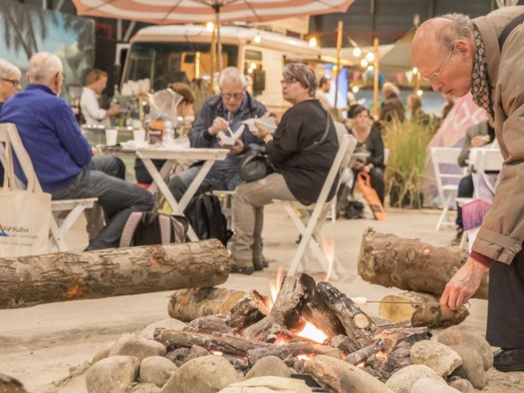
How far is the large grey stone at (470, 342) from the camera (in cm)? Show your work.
Endpoints: (437, 333), (491, 367)
Real size ≈ 25.9 cm
Apparent size = sqrt((491 - 437)^2 + (367 - 333)^2) = 64 px
Focal length ≈ 910 px
Distance = focal length * real size / apparent size = 910 * 25.9 / 64 = 368.3 cm
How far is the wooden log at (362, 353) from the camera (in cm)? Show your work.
Endpoints: (346, 361), (384, 341)
Real size ≈ 15.9 cm
Apparent size = sqrt((384 - 346)^2 + (361 - 341)^2) = 43 px
Distance = focal length * real size / apparent size = 910 * 15.9 / 43 = 336.5 cm
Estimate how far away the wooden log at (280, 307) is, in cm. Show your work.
Endpoints: (301, 273), (250, 340)
Real size ≈ 33.4 cm
Apparent size = sqrt((301 - 250)^2 + (340 - 273)^2) = 84 px
Distance = focal length * real size / apparent size = 910 * 33.4 / 84 = 361.8 cm
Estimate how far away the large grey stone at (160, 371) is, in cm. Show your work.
Endpoints: (139, 368), (177, 368)
Real size ≈ 13.6 cm
Apparent size = 177 - 139 = 38 px
Distance = focal length * real size / apparent size = 910 * 13.6 / 38 = 325.7 cm
